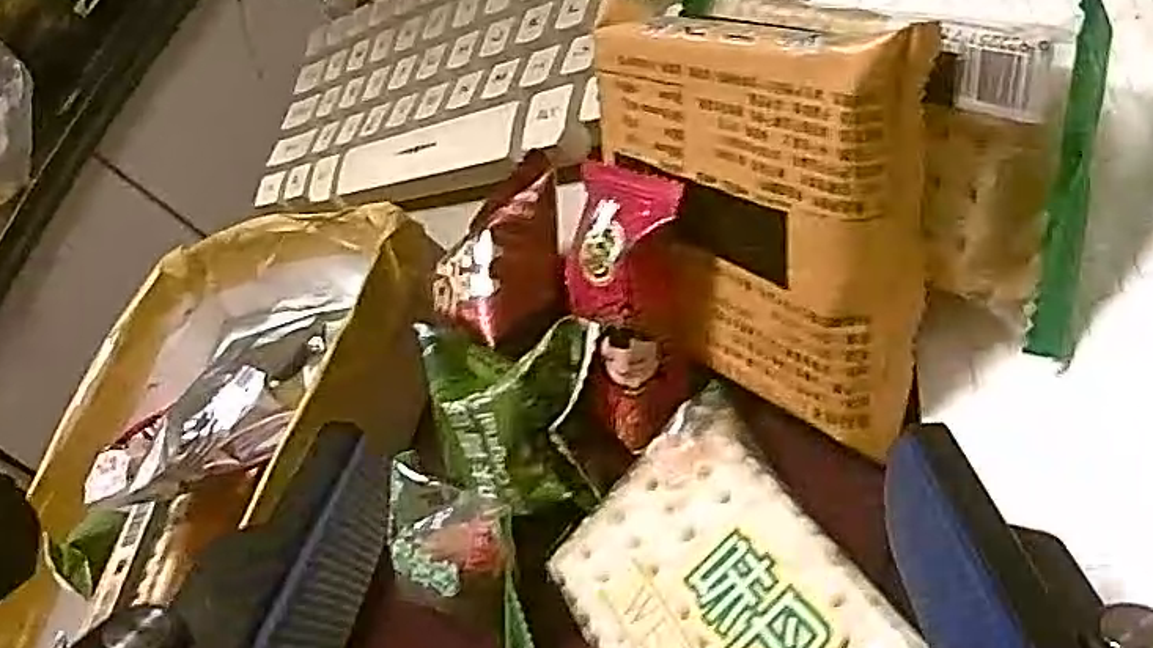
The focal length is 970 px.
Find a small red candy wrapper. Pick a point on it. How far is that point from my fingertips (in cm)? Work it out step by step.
Where the fingertips would meet: pixel (644, 450), depth ≈ 12.9 cm
Small red candy wrapper: pixel (623, 231), depth ≈ 18.9 cm
Ahead = object depth - fingertip depth = 18.9 - 12.9 = 6.0 cm
Right of the fingertips ≈ -0.4 cm
Down from the fingertips ≈ -2.7 cm
Straight-line distance = √(ahead² + right² + down²) = √(6.0² + (-0.4)² + (-2.7)²) = 6.6 cm
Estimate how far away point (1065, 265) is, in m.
0.150
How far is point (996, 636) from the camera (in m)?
0.079
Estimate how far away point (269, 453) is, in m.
0.252
